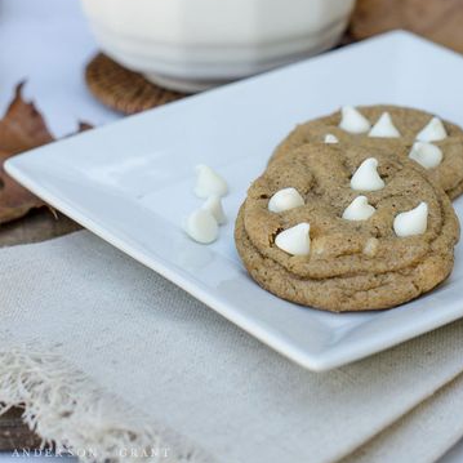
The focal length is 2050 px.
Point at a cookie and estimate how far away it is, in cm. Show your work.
Pixel: (341, 243)
Opposite edges: (237, 219), (457, 237)
Apparent span = sqrt((457 - 237)**2 + (237 - 219)**2) = 221 px
Actual span ~ 5.9 cm
Depth = focal length * actual span / apparent span = 2050 * 5.9 / 221 = 54.7 cm
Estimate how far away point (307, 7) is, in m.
0.686
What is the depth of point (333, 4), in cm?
69.4
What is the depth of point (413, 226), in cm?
55.2
